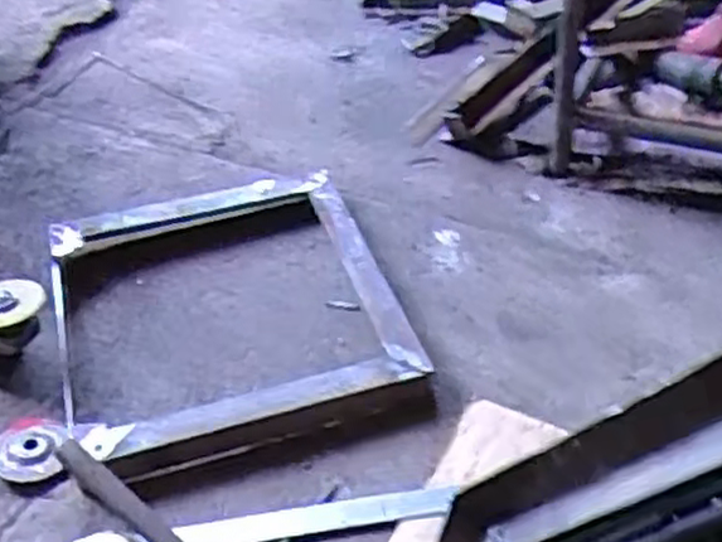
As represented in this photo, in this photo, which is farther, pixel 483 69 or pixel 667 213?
pixel 483 69

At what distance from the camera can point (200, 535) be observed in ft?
2.698

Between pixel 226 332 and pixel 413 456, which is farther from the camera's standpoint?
pixel 226 332

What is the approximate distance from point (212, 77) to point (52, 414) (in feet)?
2.718

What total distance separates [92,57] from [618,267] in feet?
3.662

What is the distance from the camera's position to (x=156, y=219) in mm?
1192

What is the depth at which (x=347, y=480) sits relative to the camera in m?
0.872

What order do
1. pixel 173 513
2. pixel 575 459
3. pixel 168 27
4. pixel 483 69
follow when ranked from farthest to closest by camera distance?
pixel 168 27 → pixel 483 69 → pixel 173 513 → pixel 575 459

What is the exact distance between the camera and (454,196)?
4.064ft

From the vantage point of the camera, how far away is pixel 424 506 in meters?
0.831

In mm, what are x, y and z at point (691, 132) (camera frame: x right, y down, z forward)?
(457, -191, 1247)

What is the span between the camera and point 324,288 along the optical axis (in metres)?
1.097

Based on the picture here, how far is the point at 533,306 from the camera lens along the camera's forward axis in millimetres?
1031

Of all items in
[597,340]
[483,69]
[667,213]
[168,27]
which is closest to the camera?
[597,340]

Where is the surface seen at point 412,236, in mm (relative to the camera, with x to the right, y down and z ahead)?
(66, -44, 1144)

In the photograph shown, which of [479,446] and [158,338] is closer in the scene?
[479,446]

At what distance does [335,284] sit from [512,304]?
215mm

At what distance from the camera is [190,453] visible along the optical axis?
0.890 metres

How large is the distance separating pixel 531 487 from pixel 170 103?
1152 millimetres

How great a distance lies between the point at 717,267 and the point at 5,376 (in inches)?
32.39

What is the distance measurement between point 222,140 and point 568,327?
699 mm

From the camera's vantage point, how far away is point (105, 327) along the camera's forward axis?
1064 millimetres

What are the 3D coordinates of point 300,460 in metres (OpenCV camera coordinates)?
(-0.061, 0.191, 0.901)
